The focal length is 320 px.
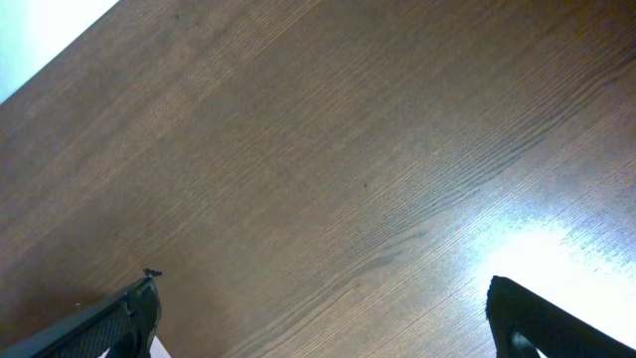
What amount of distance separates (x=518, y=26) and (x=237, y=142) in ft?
1.117

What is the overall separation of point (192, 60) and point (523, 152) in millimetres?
388

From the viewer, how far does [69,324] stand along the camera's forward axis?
67 mm

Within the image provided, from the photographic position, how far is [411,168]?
36.2 centimetres

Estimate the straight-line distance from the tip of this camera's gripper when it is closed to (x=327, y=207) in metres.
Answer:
0.271

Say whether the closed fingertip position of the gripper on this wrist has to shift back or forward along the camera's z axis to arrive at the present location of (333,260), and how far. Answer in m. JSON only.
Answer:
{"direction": "forward", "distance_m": 0.272}

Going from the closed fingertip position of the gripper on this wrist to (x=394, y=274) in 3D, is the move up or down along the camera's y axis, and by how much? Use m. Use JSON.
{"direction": "down", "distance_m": 0.075}

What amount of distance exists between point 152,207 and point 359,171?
9.53 inches

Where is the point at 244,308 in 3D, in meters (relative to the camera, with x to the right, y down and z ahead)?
(-0.081, 0.151, 0.371)

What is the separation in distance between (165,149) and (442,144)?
0.316 meters

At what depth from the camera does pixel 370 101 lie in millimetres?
362

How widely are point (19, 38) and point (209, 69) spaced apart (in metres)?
0.195

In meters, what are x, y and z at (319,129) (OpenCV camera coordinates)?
(0.005, -0.054, 0.364)

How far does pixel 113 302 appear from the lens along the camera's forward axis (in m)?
0.076

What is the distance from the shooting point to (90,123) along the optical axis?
0.373m

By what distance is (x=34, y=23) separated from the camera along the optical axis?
33.6 centimetres

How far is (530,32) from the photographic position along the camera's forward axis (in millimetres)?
355

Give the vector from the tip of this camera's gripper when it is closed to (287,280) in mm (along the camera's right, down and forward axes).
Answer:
(-31, 83, 274)

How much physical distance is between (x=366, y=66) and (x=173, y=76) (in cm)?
22.0

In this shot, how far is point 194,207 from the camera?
371 millimetres

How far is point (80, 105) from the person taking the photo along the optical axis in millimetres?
373

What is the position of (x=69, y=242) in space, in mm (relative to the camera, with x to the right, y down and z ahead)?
(-291, 76, 377)
